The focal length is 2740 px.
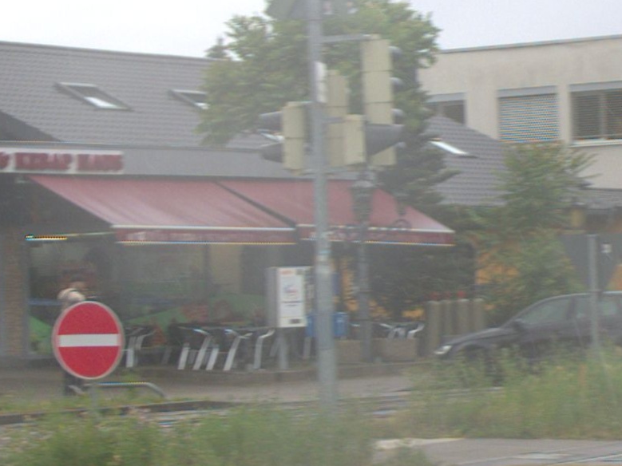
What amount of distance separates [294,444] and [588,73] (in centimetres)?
6092

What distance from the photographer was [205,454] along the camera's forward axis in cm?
2008

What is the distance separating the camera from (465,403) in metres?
25.6

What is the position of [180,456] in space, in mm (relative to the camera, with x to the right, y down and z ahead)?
(-918, 1570, 19284)

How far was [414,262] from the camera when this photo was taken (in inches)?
2168

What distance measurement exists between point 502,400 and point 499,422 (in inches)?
9.8

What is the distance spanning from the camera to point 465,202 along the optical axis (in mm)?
54688

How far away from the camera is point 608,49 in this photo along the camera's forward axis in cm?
7953

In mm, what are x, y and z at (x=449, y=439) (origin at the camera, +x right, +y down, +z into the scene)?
(1252, 1858, 24790)

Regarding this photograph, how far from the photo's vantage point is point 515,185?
55.1 metres

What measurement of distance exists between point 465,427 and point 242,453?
624 cm

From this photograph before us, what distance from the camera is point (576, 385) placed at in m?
26.8

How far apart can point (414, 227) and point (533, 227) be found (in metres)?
3.32

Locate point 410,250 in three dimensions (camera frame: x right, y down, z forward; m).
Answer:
(2.01, 0.34, 55.05)

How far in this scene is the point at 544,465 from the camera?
816 inches

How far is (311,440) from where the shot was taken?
20.1m
